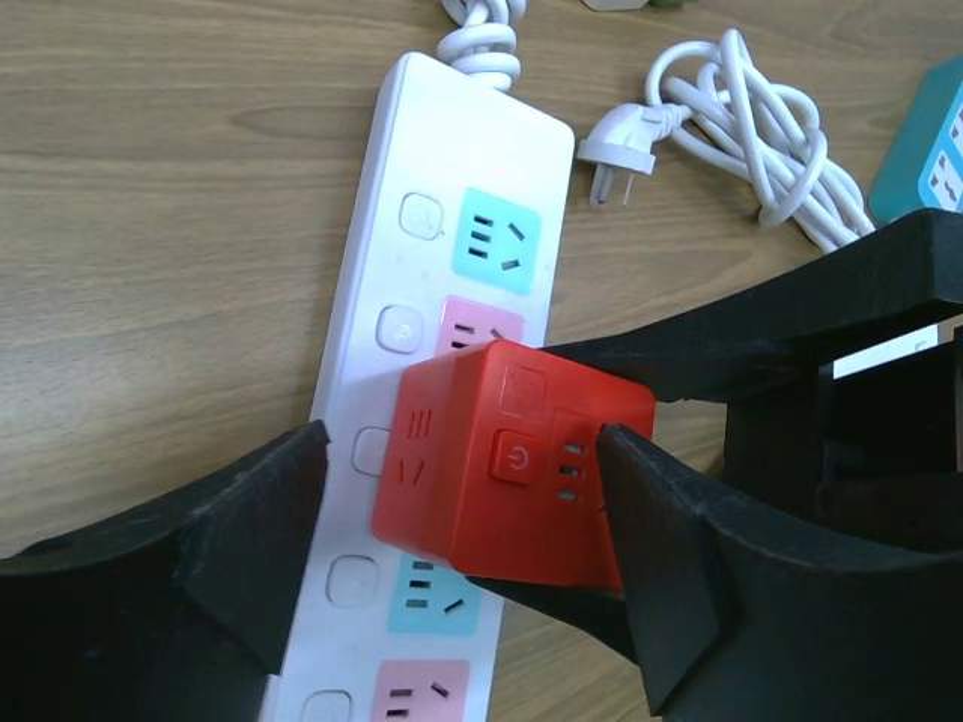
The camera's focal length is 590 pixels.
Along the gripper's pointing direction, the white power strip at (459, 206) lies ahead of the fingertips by 9.8 cm.
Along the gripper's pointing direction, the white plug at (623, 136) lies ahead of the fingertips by 15.7 cm.
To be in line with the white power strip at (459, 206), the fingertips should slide 0.3 cm left.
